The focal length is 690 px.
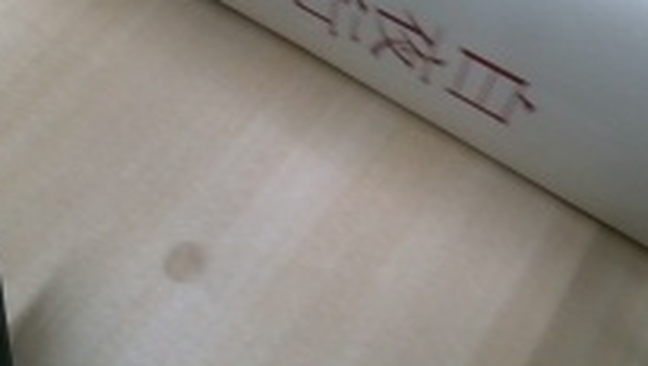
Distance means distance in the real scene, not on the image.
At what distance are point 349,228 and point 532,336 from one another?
31 millimetres

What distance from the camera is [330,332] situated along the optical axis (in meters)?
0.099

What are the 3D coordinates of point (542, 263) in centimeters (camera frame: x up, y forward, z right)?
(-1.2, 10.7, 3.3)

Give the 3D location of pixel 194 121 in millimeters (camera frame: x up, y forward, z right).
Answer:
(10, 114, -22)

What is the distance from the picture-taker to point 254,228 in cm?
10.5

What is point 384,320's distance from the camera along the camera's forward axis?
0.100 metres

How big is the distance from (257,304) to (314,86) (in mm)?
40

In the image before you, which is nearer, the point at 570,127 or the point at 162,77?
the point at 570,127

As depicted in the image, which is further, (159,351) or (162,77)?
(162,77)

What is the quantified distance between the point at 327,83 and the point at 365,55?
0.55 inches

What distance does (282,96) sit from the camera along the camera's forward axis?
11.8 centimetres

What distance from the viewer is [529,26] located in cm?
8.7

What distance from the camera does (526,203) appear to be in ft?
0.365

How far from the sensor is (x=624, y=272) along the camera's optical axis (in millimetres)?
107

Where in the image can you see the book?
[488,61]

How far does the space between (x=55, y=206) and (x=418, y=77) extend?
0.194 ft

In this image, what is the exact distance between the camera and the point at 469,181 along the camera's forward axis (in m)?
0.112
